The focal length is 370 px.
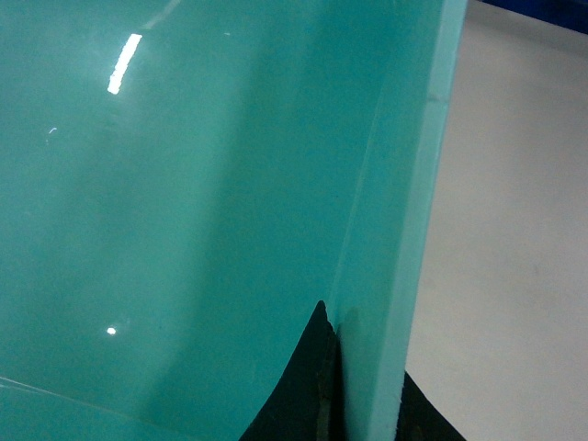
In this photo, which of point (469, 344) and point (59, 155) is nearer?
point (59, 155)

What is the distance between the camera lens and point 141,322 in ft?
0.509

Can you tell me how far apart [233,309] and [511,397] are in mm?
199

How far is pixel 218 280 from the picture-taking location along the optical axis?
0.520 ft

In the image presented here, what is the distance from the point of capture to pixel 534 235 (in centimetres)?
27.5

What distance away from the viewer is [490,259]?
267mm

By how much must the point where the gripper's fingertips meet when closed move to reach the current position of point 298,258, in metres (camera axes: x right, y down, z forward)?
(-0.011, -0.011, 0.058)

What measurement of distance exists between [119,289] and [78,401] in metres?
0.053

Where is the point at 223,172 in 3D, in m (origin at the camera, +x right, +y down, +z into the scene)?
(-0.035, -0.026, 0.166)

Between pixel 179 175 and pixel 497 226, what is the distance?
228mm

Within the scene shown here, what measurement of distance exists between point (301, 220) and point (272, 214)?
0.043 feet

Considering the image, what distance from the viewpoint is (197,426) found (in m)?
0.152

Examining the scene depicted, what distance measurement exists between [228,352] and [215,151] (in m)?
0.088

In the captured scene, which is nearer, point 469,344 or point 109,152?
point 109,152

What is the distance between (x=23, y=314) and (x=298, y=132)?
0.144m

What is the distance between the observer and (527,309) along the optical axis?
259 millimetres

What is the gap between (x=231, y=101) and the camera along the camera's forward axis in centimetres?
17.0

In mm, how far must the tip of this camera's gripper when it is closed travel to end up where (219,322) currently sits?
71

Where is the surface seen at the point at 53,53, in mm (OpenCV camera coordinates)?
(-119, -85, 177)

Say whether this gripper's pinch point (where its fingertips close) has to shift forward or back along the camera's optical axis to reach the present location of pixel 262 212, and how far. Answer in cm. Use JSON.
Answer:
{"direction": "forward", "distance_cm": 6.1}

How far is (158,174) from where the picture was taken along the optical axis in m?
0.167

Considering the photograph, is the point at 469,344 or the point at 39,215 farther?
the point at 469,344

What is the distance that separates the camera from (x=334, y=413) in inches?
2.93

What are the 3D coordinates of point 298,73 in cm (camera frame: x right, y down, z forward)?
(-0.2, -7.2, 17.1)

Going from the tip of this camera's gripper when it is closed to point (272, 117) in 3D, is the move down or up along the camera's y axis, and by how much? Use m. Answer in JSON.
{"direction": "up", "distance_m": 0.074}
